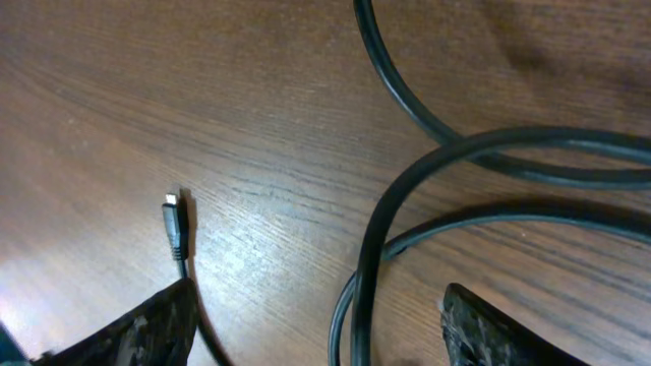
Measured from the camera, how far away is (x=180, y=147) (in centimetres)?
20.8

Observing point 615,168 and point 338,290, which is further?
point 338,290

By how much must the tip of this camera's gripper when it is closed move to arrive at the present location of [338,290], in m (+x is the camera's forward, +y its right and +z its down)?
(0.068, 0.008, 0.019)

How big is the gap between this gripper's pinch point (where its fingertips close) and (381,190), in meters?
0.06

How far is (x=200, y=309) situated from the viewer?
0.22m

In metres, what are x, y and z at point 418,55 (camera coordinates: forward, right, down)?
(0.126, 0.037, -0.048)

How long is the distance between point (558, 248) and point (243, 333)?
175 millimetres

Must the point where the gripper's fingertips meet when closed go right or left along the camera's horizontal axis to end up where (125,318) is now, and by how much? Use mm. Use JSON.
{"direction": "left", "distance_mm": 41}

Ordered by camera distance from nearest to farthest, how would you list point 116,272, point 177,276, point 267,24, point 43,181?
point 267,24 < point 177,276 < point 116,272 < point 43,181

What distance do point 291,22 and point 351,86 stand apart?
4.4 centimetres

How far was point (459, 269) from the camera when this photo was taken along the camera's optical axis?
130 mm

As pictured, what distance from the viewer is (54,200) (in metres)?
0.32

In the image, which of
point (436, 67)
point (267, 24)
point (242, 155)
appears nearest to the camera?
point (436, 67)

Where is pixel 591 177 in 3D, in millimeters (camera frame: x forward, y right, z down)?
(104, 85, -1)

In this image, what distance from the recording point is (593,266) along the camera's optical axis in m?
0.11

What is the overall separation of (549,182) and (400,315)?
0.08m

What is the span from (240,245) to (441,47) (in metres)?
0.14

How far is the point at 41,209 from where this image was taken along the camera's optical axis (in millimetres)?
342

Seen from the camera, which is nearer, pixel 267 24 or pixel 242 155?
pixel 267 24

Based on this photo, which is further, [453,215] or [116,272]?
[116,272]

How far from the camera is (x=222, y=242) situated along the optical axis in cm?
20.1

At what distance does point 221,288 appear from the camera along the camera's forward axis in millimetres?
209

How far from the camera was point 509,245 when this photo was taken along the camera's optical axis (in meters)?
0.12

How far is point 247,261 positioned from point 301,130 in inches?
3.36

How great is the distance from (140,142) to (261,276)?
5.10 inches

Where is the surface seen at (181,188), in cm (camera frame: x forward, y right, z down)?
(21.4, -9.2, 0.5)

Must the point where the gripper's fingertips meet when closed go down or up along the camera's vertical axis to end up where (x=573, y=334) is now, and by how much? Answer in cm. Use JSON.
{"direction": "down", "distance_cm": 1.9}
